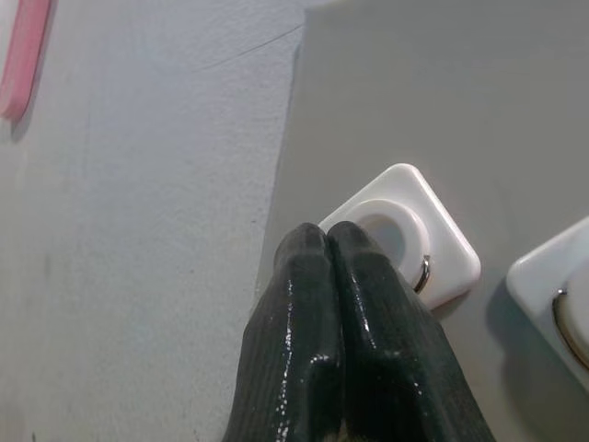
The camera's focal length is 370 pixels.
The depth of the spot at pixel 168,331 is one hundred seventy-seven millimetres.
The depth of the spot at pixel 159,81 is two hundred thirty-four millimetres.
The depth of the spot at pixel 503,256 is eighty-nine millimetres.
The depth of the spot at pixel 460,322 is ninety-three millimetres.
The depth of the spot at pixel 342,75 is one hundred thirty-two millimetres.
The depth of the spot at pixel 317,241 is eighty-four millimetres.
